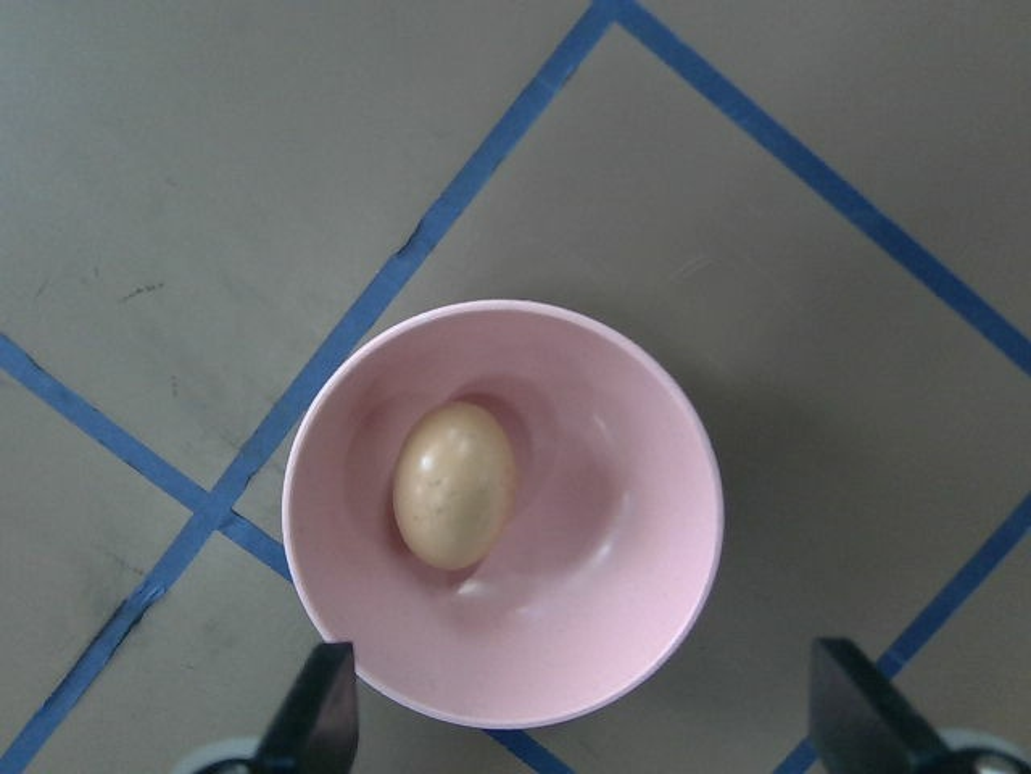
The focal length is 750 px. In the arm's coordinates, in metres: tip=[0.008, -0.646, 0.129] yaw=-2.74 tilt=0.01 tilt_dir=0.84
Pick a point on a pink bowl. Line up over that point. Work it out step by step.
Pink bowl: pixel (592, 584)
Going straight down, the gripper lands at: (556, 510)
Error right in the picture ≈ 0.013 m
Error up in the picture ≈ -0.024 m
Picture right, in the arm's axes = (cos(yaw), sin(yaw)) = (cos(-2.74), sin(-2.74)) = (-0.920, -0.391)
Picture up, in the arm's axes = (-sin(yaw), cos(yaw)) = (0.391, -0.920)
Move = error right × picture right + error up × picture up = 0.013 × (-0.920, -0.391) + (-0.024) × (0.391, -0.920) = (-0.021, 0.017) m
Target = tip + move = (0.008, -0.646) + (-0.021, 0.017) = (-0.013, -0.629) m
Distance to move = √((-0.021)² + 0.017²) = 0.027 m
Already lined up (within 0.02 m)? 0.027 ≥ 0.02, so no
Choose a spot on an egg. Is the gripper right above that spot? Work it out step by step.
Egg: pixel (456, 460)
Going straight down, the gripper lands at: (556, 510)
Error right in the picture ≈ -0.035 m
Error up in the picture ≈ 0.023 m
Picture right, in the arm's axes = (cos(yaw), sin(yaw)) = (cos(-2.74), sin(-2.74)) = (-0.920, -0.391)
Picture up, in the arm's axes = (-sin(yaw), cos(yaw)) = (0.391, -0.920)
Move = error right × picture right + error up × picture up = -0.035 × (-0.920, -0.391) + 0.023 × (0.391, -0.920) = (0.041, -0.007) m
Target = tip + move = (0.008, -0.646) + (0.041, -0.007) = (0.049, -0.653) m
Distance to move = √(0.041² + (-0.007)²) = 0.042 m
Lined up (within 0.02 m)? 0.042 ≥ 0.02, so no
